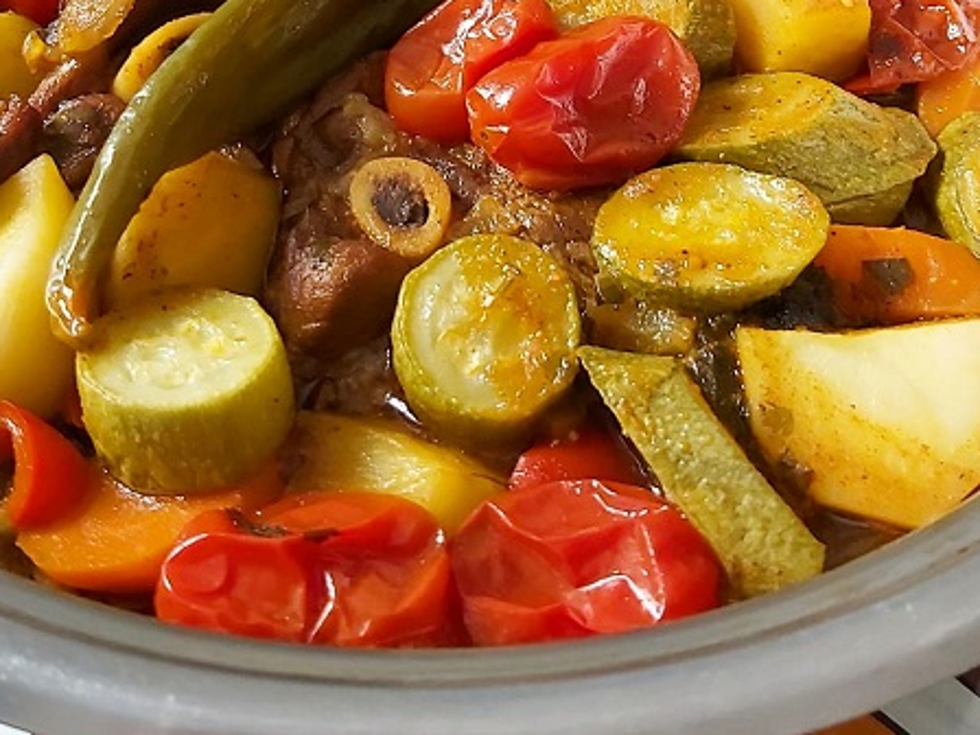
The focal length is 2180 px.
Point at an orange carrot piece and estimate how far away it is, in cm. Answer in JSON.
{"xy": [127, 532], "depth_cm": 33.3}
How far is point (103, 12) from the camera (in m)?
0.381
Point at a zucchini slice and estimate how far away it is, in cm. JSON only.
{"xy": [812, 141], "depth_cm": 36.2}
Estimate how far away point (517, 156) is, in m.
0.364
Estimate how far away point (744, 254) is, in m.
0.344
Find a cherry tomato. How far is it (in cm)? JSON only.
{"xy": [316, 574], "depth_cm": 31.4}
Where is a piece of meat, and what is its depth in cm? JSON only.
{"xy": [335, 248], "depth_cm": 35.7}
